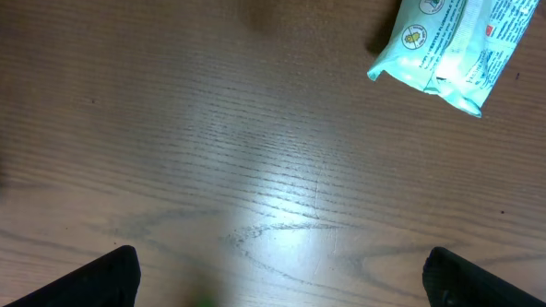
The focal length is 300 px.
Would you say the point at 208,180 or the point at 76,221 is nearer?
the point at 208,180

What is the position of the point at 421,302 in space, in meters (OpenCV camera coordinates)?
(0.151, 0.152, 0.296)

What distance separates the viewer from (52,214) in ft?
0.887

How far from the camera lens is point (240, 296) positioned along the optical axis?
30.3cm

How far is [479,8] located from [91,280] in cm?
20.9

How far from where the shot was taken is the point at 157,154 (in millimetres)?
240

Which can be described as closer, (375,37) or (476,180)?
(375,37)

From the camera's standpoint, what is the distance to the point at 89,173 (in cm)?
25.0

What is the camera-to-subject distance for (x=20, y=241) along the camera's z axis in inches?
11.24

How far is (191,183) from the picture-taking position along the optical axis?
9.83 inches

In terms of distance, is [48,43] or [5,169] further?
[5,169]

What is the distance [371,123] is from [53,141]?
0.813ft

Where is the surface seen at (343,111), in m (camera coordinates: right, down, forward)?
(0.052, -0.031, 0.218)

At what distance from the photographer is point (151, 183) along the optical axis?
0.252 m

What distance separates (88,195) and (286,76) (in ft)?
0.650

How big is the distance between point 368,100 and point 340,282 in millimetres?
181

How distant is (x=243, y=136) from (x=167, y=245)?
5.29 inches

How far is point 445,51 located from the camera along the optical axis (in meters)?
0.166

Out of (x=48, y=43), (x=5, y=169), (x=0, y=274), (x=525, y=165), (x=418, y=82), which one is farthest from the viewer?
(x=0, y=274)

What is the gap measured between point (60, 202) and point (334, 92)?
251mm

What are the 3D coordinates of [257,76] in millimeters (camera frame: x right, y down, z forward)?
(-11, -54, 211)

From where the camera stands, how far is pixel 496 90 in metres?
0.207

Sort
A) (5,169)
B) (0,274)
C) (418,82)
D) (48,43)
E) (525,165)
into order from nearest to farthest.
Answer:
(418,82), (48,43), (525,165), (5,169), (0,274)
